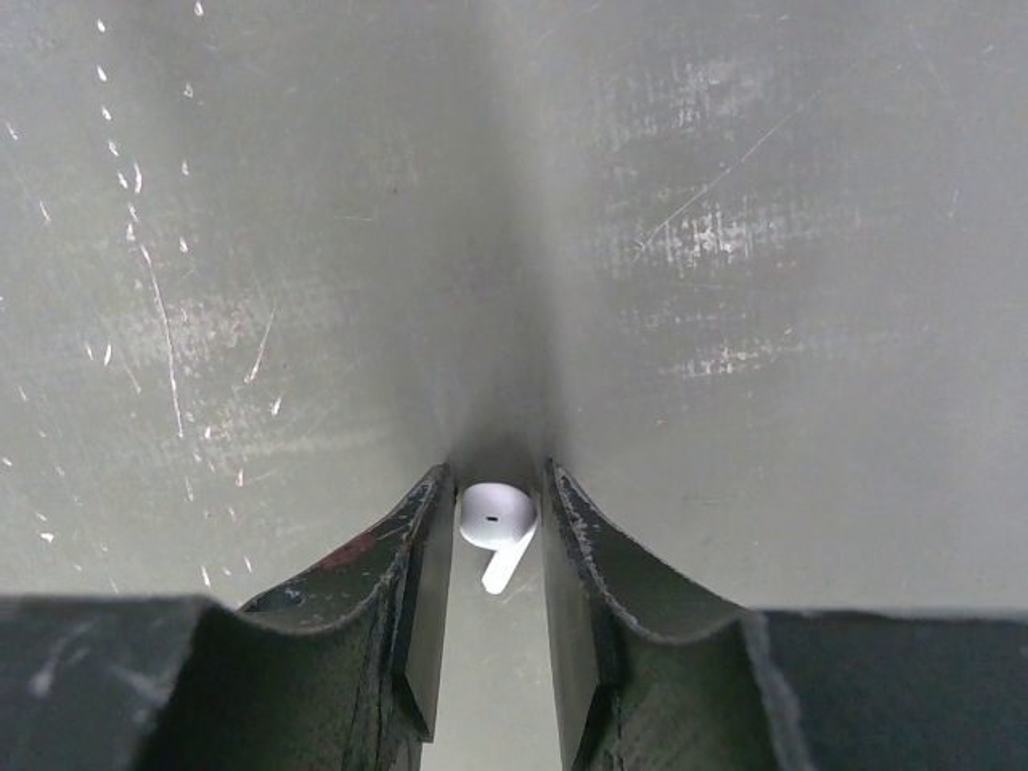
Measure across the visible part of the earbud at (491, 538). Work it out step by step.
Actual size ≈ 1.5 cm
Endpoints: (466, 538), (530, 538)
Size in pixels = 530 - 466 = 64 px
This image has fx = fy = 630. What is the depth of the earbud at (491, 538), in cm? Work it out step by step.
Depth = focal length * actual size / size in pixels = 630 * 1.5 / 64 = 14.8 cm
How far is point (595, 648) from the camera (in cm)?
6.2
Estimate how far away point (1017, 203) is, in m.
0.125
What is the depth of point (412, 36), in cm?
11.8
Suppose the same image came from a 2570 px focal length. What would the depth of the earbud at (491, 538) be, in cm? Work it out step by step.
Depth = focal length * actual size / size in pixels = 2570 * 1.5 / 64 = 60.2 cm
